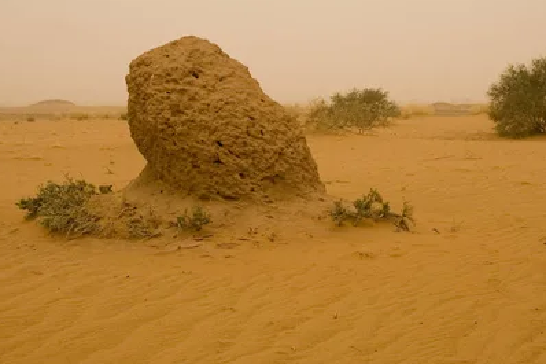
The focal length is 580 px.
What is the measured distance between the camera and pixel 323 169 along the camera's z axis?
37.9 feet

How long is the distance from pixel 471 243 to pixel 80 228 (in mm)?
4014

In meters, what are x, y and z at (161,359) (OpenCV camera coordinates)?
(-0.66, 1.05, 3.52)

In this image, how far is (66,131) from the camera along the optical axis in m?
21.2

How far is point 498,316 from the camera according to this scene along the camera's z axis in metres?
4.05

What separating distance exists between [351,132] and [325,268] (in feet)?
50.7

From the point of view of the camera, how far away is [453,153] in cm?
1392

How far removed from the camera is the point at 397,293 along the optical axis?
453 centimetres

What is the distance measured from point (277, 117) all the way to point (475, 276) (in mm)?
2695

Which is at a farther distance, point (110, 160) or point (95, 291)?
point (110, 160)

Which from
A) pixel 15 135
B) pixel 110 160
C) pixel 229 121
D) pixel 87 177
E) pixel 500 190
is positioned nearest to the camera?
pixel 229 121

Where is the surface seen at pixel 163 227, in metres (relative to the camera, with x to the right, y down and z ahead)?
(-1.10, 0.45, 5.93)

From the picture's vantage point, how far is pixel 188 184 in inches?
243

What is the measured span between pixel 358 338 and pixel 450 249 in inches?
88.6

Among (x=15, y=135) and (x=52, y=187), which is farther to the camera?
(x=15, y=135)

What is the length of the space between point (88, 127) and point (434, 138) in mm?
13015

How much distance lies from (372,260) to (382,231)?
966mm

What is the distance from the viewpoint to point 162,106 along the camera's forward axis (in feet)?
20.1

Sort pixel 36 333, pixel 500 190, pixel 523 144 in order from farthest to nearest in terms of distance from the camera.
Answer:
pixel 523 144 → pixel 500 190 → pixel 36 333

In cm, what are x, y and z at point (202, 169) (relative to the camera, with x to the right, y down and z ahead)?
(-73, -13, 604)

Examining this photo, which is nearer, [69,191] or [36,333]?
[36,333]

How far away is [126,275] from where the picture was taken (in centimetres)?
497

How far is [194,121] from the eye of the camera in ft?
19.7
